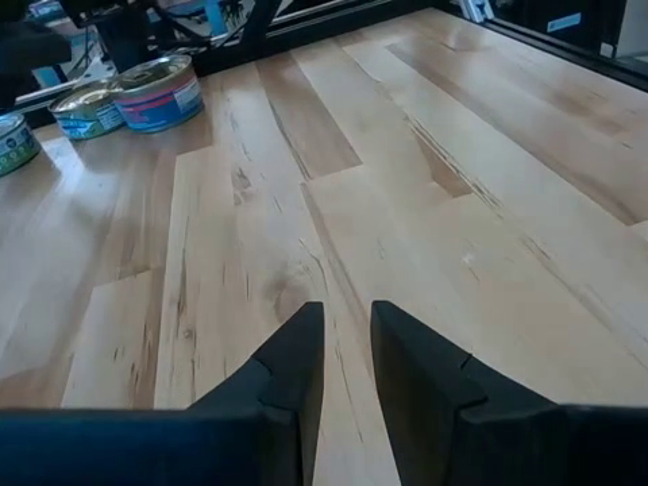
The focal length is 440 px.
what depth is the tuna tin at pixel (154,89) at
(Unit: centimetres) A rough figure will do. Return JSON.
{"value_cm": 39}
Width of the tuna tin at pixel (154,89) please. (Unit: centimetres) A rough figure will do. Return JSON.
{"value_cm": 8}
